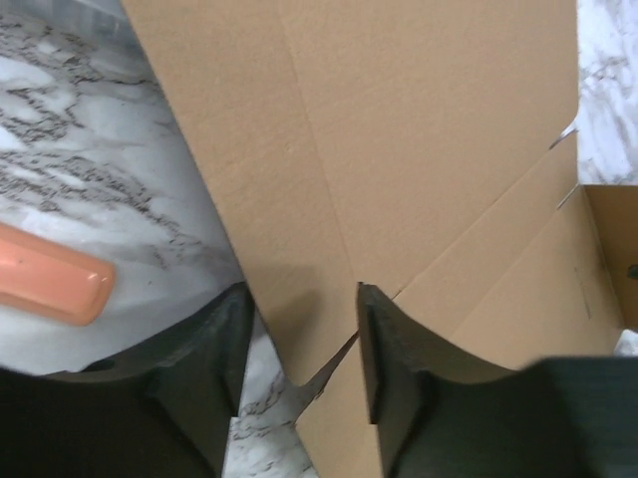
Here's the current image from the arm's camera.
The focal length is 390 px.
pixel 174,70 range from camera = 10.8 centimeters.
pixel 345,55 distance from viewpoint = 16.6 centimeters.
camera range to pixel 174,334 = 9.4 centimeters.
Distance (pixel 265,301, pixel 174,70) = 7.9 centimeters.
depth to pixel 556,253 = 34.1 centimeters.
